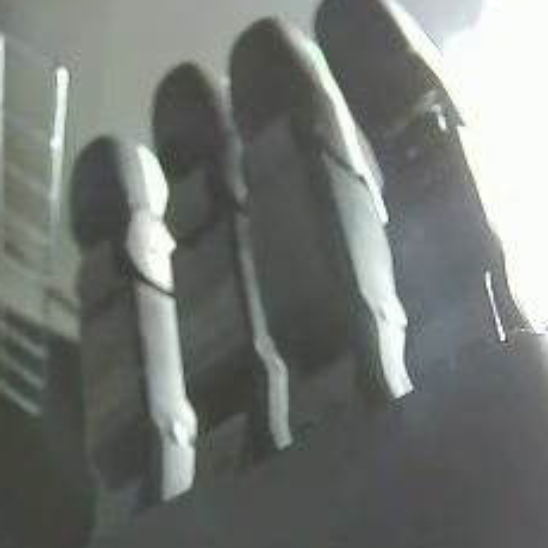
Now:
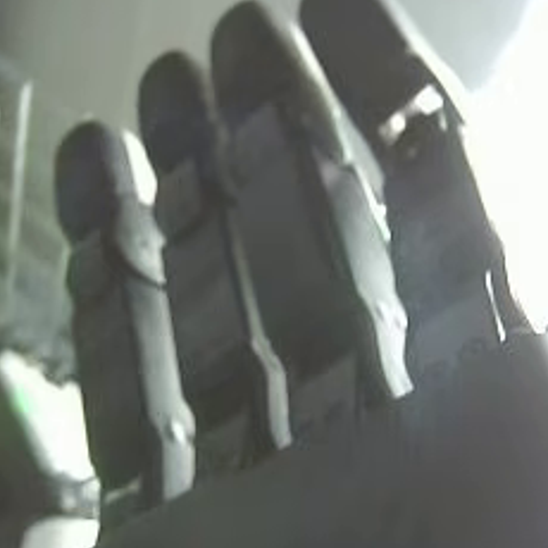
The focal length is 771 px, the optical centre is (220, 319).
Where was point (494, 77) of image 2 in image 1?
[479, 13]
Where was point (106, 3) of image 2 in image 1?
out of view
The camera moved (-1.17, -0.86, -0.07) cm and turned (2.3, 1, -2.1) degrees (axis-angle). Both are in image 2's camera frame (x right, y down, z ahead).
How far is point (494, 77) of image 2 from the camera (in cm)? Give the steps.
Match in image 1: (479, 13)
Lens distortion: small
Corrected for the turn = (479, 13) rotated by (-2.3, -1, 2.1) degrees = (471, 59)
Shift in x = 471 − 494 = -23 px
Pixels from centre = 471 − 220 = 251 px
Depth = (focal length × move right − pixels from centre × move ahead) ÷ shift = (771 × (-1.17) − 251 × (-0.07)) ÷ (-23) = (-902.07 − (-17.57)) ÷ (-23) = -884.5 ÷ (-23) = 38.5 cm
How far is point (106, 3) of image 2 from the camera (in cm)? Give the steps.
Match in image 1: out of view, so can't triangulate
Depth by eye ≈ 42.9 cm
